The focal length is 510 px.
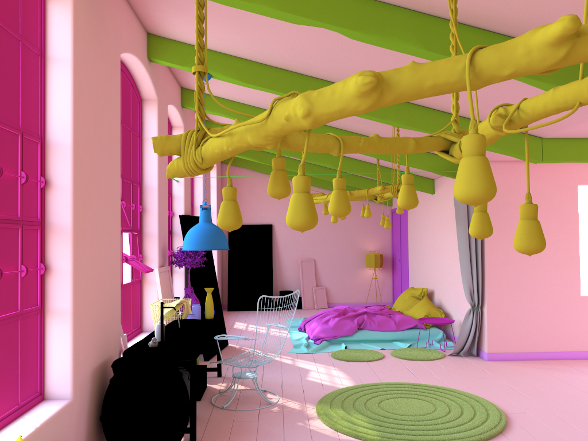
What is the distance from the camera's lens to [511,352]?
7450 millimetres

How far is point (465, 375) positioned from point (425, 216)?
4.40 m

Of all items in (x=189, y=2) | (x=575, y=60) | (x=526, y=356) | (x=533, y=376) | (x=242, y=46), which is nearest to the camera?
(x=575, y=60)

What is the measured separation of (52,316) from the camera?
3551 millimetres

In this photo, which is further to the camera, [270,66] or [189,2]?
[270,66]

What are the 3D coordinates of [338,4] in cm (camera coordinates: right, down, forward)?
(32, -162, 372)

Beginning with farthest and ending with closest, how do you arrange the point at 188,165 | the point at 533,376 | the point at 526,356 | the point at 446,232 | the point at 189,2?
the point at 446,232 → the point at 526,356 → the point at 533,376 → the point at 189,2 → the point at 188,165

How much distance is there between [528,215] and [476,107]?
74 cm

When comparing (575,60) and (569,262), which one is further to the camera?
(569,262)

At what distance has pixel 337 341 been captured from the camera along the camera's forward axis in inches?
346

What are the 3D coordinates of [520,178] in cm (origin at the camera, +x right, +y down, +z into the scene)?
(335, -71, 752)

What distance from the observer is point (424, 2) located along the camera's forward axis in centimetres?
359

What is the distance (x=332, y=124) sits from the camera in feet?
25.1

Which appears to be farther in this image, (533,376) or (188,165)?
(533,376)

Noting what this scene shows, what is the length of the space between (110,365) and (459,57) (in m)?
3.97

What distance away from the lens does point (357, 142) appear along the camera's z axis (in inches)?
90.1

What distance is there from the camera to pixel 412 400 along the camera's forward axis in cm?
548

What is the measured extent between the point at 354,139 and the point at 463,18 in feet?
6.62

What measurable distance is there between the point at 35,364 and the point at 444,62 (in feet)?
10.9

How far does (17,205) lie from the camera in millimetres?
3223

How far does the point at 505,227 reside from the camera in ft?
24.6

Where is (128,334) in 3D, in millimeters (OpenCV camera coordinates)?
(-1819, 1191, 5610)

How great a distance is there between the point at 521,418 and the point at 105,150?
4.67 meters
